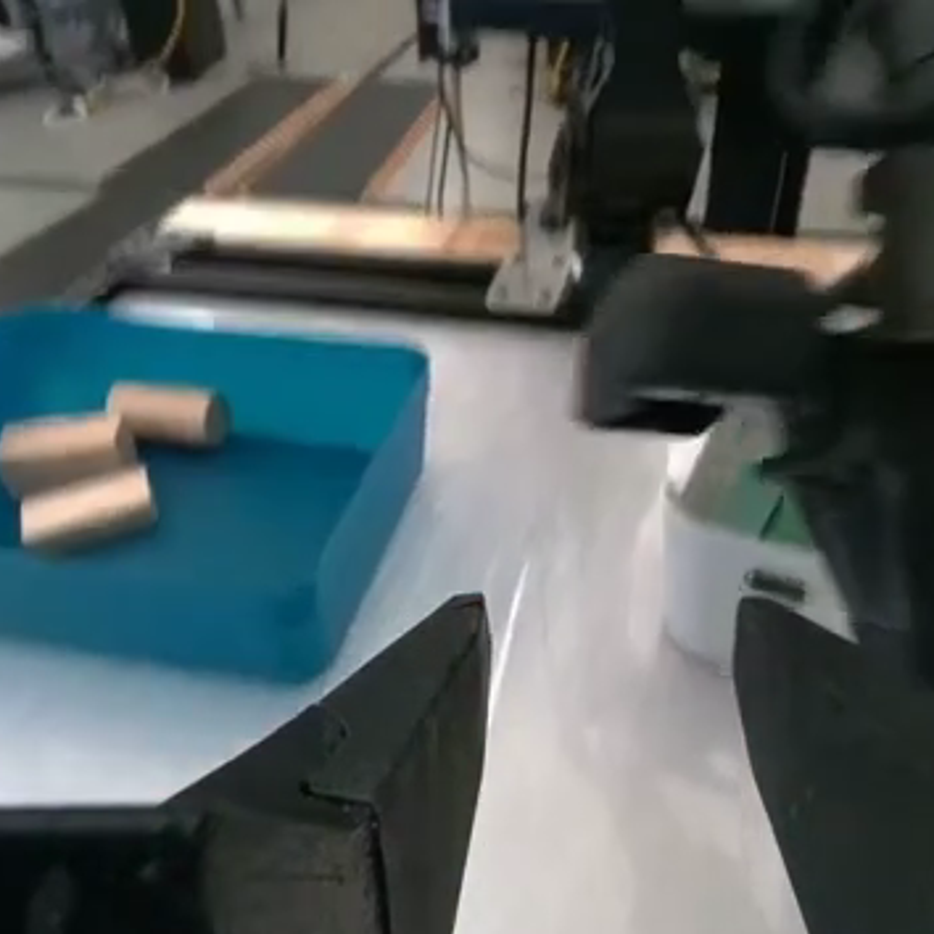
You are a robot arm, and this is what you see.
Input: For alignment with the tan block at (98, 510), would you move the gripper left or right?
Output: Left
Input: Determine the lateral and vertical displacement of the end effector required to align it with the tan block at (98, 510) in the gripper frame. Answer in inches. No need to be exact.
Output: 9 inches left, 4 inches down
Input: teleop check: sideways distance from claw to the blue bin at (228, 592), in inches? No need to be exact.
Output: 5 inches left
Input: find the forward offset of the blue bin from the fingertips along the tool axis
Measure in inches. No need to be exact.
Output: 8 inches
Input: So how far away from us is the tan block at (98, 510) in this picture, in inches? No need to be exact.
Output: 17 inches
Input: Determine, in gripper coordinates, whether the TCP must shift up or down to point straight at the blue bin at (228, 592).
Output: Down
